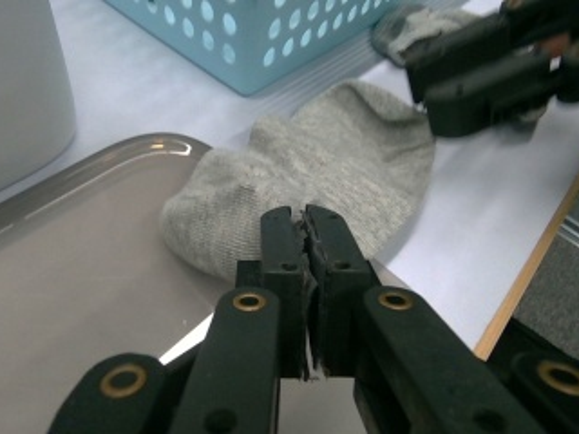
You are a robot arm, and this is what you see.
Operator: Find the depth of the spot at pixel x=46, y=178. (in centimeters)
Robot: The spot at pixel x=46, y=178 sits about 15.8 centimeters away.
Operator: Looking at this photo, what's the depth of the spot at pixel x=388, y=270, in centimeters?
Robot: The depth is 16.2 centimeters.
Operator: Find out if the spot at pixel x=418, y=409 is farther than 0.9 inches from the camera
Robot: Yes.
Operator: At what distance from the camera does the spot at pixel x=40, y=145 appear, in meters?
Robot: Estimated at 0.150 meters.
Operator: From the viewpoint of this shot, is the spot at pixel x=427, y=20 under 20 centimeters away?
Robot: No.
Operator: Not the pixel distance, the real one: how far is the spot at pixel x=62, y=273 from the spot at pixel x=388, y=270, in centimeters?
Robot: Around 12.4 centimeters.
